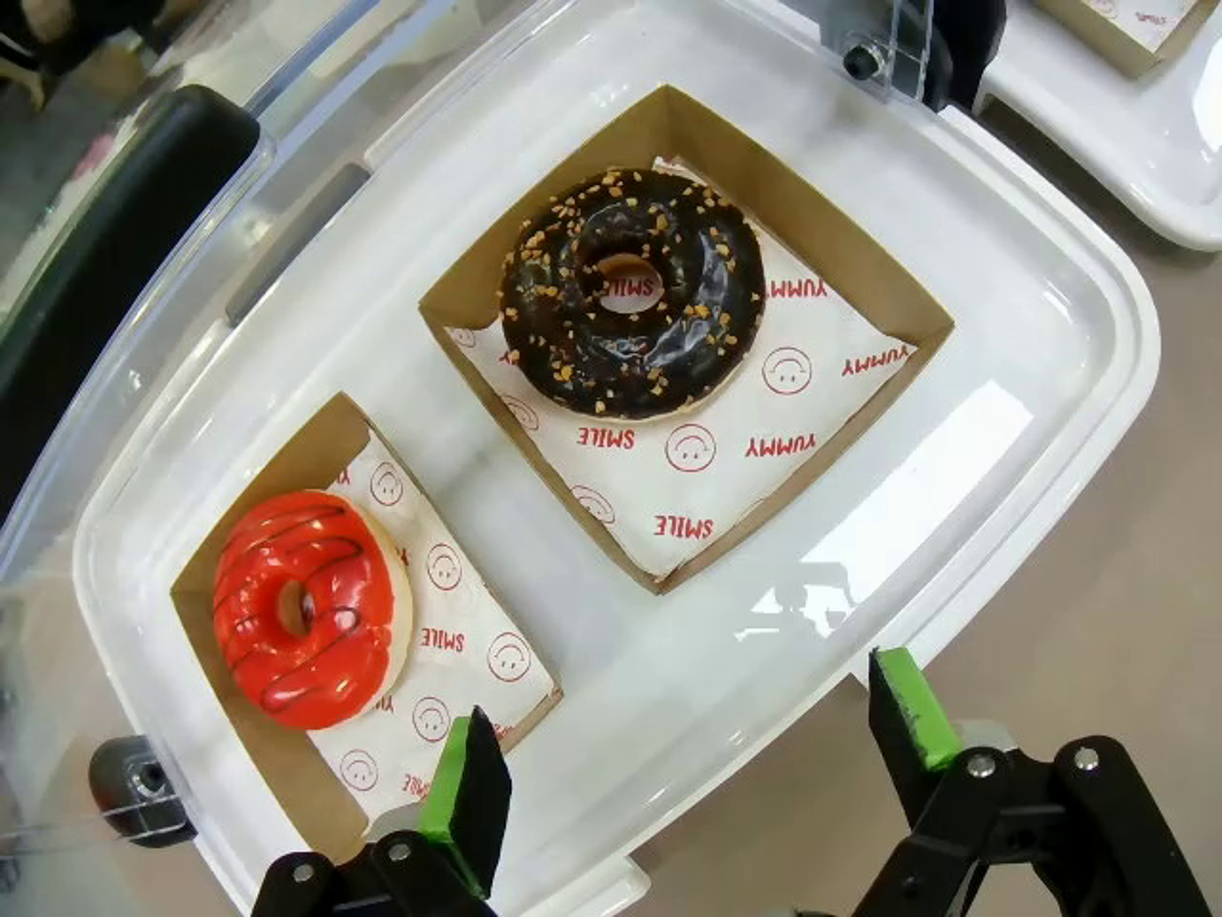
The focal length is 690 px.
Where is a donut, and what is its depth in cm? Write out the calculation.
Pixel: (600, 362)
Edge pixels: (499, 293), (762, 293)
Size in pixels = 762 - 499 = 263 px
True size ≈ 9.1 cm
Distance from the camera = focal length · true size / size in pixels = 690 · 9.1 / 263 = 23.9 cm
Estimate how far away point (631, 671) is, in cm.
23.9
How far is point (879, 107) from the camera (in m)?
0.23
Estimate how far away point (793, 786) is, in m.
0.23
